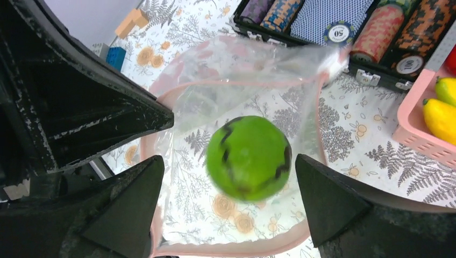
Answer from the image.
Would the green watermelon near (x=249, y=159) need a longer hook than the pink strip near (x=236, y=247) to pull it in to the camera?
No
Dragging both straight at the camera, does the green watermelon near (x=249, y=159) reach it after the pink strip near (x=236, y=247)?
No
